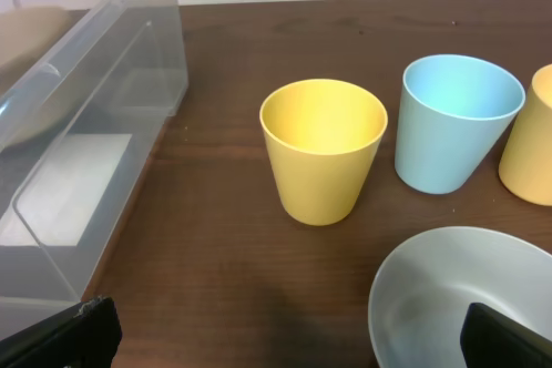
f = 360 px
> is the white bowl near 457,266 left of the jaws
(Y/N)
N.
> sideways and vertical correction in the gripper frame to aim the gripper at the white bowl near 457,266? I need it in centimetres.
Right: 10.4 cm and down: 5.7 cm.
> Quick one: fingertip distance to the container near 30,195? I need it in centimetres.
14.1 cm.
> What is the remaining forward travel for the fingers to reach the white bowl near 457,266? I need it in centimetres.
10.9 cm.
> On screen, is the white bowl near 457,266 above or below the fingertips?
Above.
